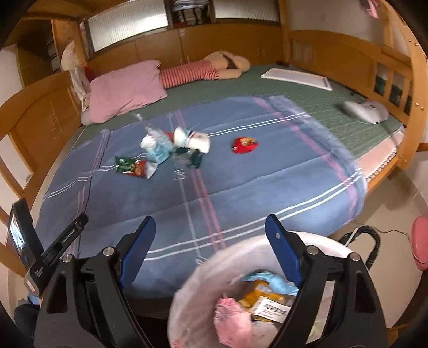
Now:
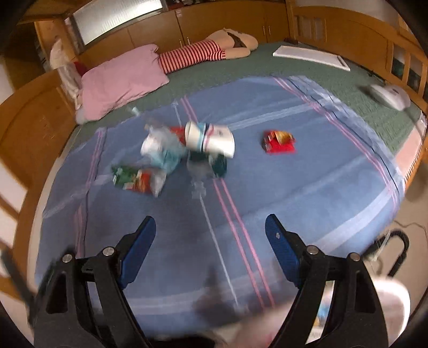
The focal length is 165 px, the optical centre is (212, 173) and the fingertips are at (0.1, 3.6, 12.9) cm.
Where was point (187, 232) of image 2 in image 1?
[166, 204]
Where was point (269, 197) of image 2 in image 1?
[231, 182]
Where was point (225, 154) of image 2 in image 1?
[201, 150]
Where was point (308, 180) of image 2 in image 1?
[264, 172]
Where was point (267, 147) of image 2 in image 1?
[234, 147]
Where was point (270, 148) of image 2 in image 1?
[236, 148]
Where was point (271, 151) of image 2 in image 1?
[238, 150]
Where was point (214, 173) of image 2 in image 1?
[192, 164]
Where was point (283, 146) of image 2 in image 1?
[247, 148]
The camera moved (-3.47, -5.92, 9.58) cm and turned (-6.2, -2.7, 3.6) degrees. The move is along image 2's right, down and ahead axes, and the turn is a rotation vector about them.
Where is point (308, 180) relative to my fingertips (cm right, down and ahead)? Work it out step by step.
In image 1: (264, 172)
Lens distortion: too large to triangulate
Depth by eye: about 24.6 cm
Right of the camera: about 16.4 cm
Down from the camera: about 1.2 cm
Offset = (right, down, depth) - fingertips = (16.4, 1.2, 24.6) - (0.1, 3.6, 12.9) = (16.3, -2.4, 11.7) cm
Between the fingers? no
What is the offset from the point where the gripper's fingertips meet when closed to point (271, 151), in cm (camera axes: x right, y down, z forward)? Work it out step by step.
In image 1: (238, 150)
Lens distortion: too large to triangulate
Depth by eye: about 29.4 cm
Right of the camera: about 11.3 cm
Down from the camera: about -4.3 cm
Offset = (right, down, depth) - fingertips = (11.3, -4.3, 29.4) - (0.1, 3.6, 12.9) = (11.2, -7.9, 16.5) cm
Between the fingers? no
